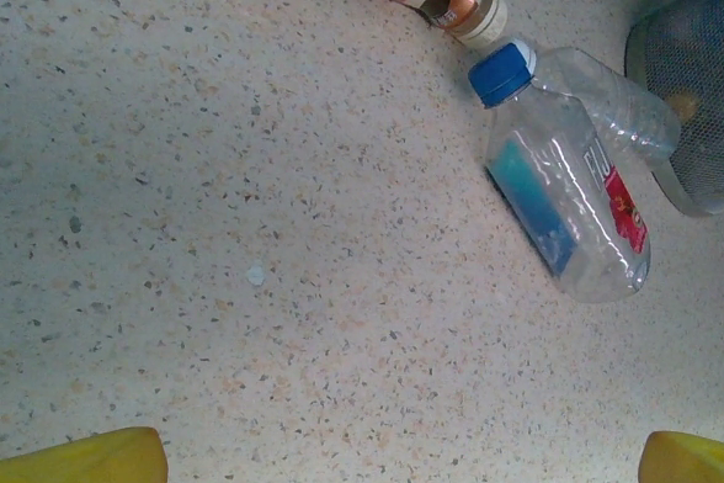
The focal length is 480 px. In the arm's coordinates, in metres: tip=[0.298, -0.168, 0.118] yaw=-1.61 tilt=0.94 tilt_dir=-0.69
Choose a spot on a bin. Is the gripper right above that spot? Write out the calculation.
Bin: pixel (720, 96)
Where the gripper would land: (214, 423)
Gap right in the picture ≈ 0.352 m
Gap up in the picture ≈ 0.242 m
Picture right, in the arm's axes = (cos(yaw), sin(yaw)) = (cos(-1.61), sin(-1.61)) = (-0.039, -0.999)
Picture up, in the arm's axes = (-sin(yaw), cos(yaw)) = (0.999, -0.039)
Move = gap right · picture right + gap up · picture up = 0.352 · (-0.039, -0.999) + 0.242 · (0.999, -0.039) = (0.228, -0.361) m
Target = tip + move = (0.298, -0.168) + (0.228, -0.361) = (0.526, -0.529) m
Length of the move = √(0.228² + (-0.361)²) = 0.427 m
Lined up (within 0.02 m)? 0.427 ≥ 0.02, so no
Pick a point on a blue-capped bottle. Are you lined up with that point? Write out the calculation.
Blue-capped bottle: pixel (567, 189)
Where the gripper would land: (214, 423)
Gap right in the picture ≈ 0.166 m
Gap up in the picture ≈ 0.122 m
Picture right, in the arm's axes = (cos(yaw), sin(yaw)) = (cos(-1.61), sin(-1.61)) = (-0.039, -0.999)
Picture up, in the arm's axes = (-sin(yaw), cos(yaw)) = (0.999, -0.039)
Move = gap right · picture right + gap up · picture up = 0.166 · (-0.039, -0.999) + 0.122 · (0.999, -0.039) = (0.115, -0.171) m
Target = tip + move = (0.298, -0.168) + (0.115, -0.171) = (0.413, -0.339) m
Length of the move = √(0.115² + (-0.171)²) = 0.206 m
Lined up (within 0.02 m)? 0.206 ≥ 0.02, so no
